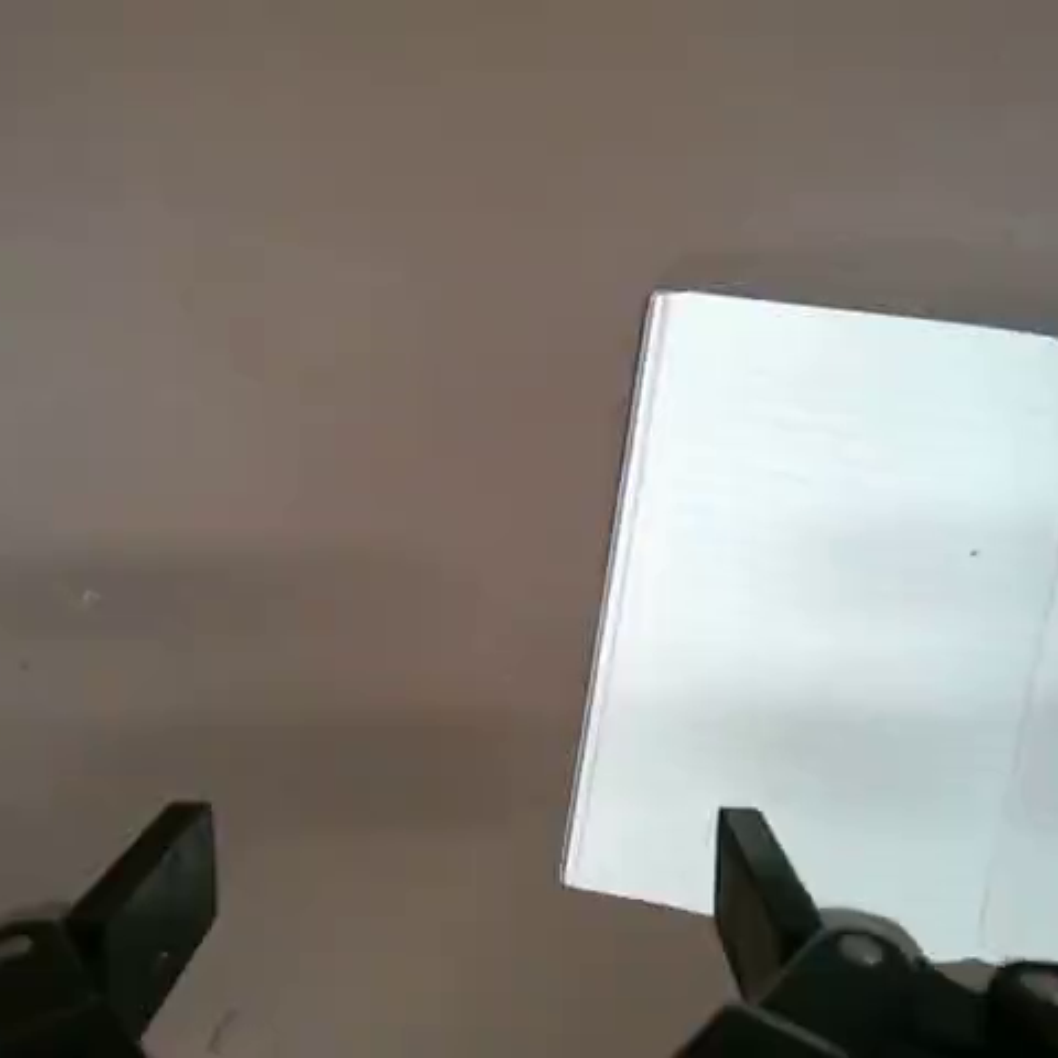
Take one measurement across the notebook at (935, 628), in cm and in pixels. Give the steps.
Actual span: about 20.2 cm
Edge pixels: (891, 917), (981, 327)
Span in the image = sqrt((981 - 891)^2 + (917 - 327)^2) = 597 px
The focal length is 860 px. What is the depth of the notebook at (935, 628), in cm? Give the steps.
Distance from the camera = focal length * actual span / span in the image = 860 * 20.2 / 597 = 29.1 cm
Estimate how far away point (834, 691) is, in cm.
29.0
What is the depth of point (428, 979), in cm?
32.1
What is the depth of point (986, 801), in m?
0.29
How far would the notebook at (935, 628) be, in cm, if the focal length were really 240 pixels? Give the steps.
Distance from the camera = focal length * actual span / span in the image = 240 * 20.2 / 597 = 8.1 cm
